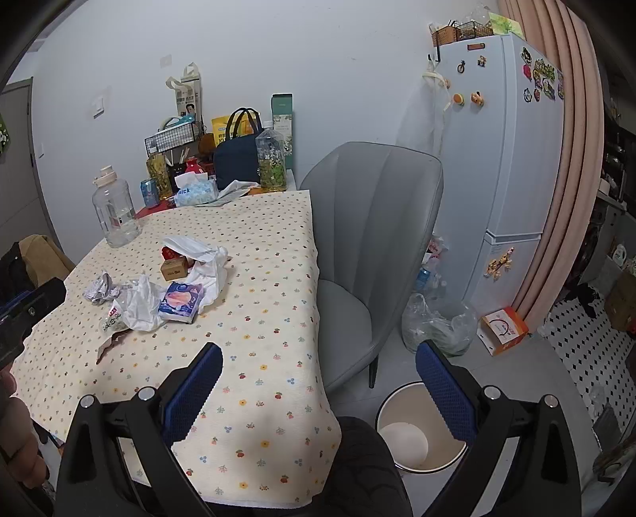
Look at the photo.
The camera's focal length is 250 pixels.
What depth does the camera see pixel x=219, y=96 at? around 833 millimeters
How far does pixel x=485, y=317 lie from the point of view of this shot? around 1053 millimeters
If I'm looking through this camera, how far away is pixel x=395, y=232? around 572 millimeters
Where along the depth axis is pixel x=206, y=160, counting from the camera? around 945 millimeters
